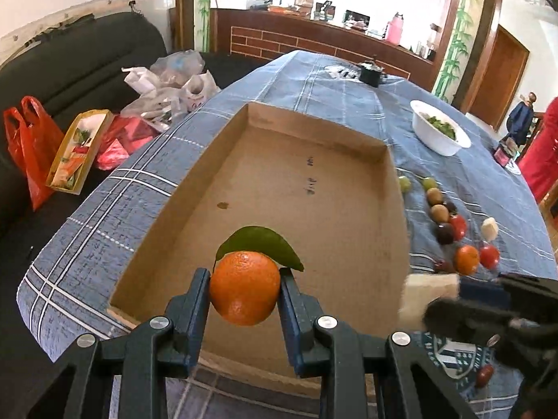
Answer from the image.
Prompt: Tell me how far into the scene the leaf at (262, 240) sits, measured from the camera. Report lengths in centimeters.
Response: 11.6 centimeters

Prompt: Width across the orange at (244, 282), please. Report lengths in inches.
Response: 1.2 inches

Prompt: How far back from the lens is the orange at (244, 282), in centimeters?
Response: 9.9 centimeters

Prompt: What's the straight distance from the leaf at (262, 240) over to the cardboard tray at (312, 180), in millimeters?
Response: 187 millimeters

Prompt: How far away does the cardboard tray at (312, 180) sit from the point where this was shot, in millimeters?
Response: 281 millimeters

